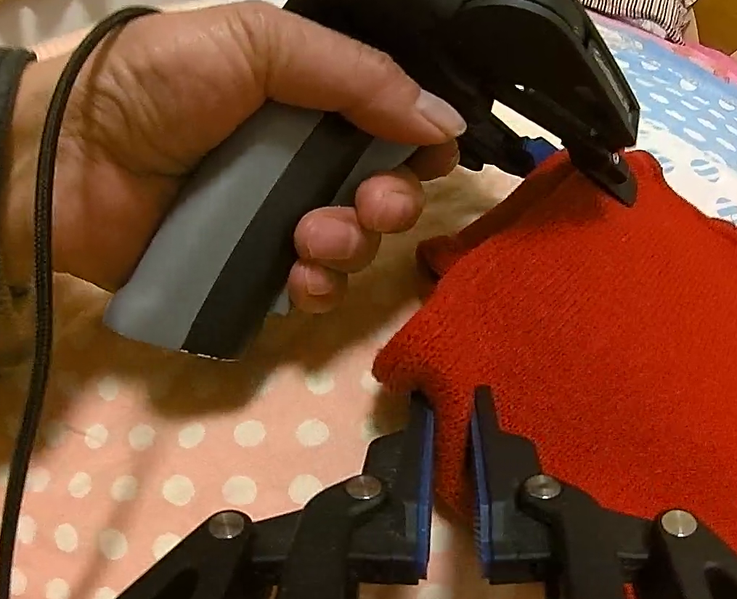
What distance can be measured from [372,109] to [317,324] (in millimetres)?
80

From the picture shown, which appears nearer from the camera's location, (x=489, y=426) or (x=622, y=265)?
(x=489, y=426)

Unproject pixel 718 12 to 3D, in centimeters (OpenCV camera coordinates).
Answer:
(115.7, -100.6, 92.4)

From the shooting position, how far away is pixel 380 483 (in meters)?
0.081

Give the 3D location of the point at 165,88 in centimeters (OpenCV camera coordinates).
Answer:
(-5.1, -4.9, 9.0)

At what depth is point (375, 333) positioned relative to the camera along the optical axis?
15.9cm

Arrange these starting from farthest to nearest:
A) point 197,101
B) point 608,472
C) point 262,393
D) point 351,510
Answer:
point 262,393 > point 608,472 > point 197,101 > point 351,510

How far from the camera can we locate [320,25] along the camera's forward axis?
0.111 metres

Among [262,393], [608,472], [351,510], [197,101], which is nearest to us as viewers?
[351,510]

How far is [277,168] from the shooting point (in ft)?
0.376

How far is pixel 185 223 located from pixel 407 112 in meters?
0.066

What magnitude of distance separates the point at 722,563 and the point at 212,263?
12.9cm

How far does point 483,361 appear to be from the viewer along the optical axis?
0.409 ft

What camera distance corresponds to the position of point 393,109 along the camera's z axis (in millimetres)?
110

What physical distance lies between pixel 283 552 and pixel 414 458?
0.119 ft

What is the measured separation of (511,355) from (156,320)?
10.1cm

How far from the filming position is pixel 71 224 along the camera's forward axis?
0.099 meters

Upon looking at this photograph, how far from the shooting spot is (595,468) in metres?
0.115

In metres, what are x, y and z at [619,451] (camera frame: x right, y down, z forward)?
(0.077, 0.049, 0.117)

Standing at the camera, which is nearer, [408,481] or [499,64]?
[408,481]

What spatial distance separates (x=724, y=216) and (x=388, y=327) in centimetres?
27.6

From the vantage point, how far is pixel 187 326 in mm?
110

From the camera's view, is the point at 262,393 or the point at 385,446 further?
the point at 262,393
